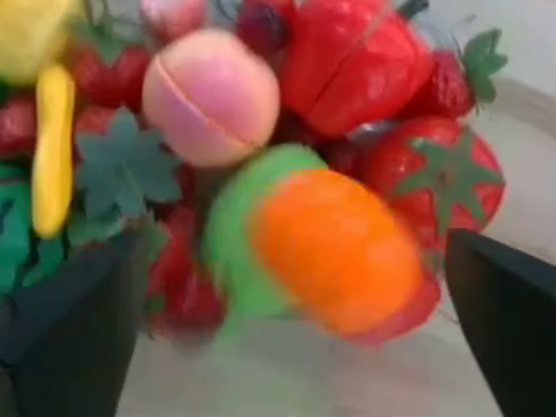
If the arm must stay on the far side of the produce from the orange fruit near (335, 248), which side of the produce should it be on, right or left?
left
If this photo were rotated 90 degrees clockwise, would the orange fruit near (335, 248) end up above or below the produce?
below
